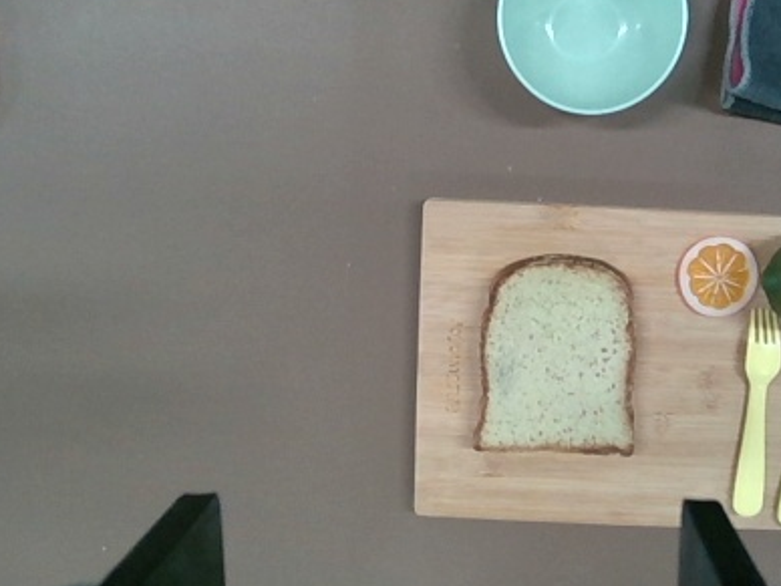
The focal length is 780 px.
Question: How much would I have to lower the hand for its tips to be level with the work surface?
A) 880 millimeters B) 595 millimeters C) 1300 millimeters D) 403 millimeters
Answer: D

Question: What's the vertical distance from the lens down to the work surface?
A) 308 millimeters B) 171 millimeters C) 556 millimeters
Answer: C

